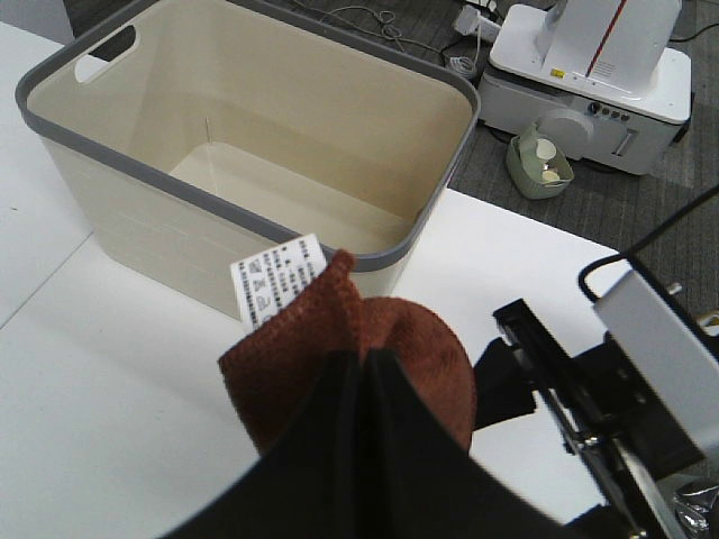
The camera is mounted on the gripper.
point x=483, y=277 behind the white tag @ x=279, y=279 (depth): 51 cm
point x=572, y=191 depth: 183 cm
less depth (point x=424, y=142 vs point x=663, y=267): Point x=424, y=142
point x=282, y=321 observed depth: 12 cm
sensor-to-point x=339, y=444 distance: 8 cm
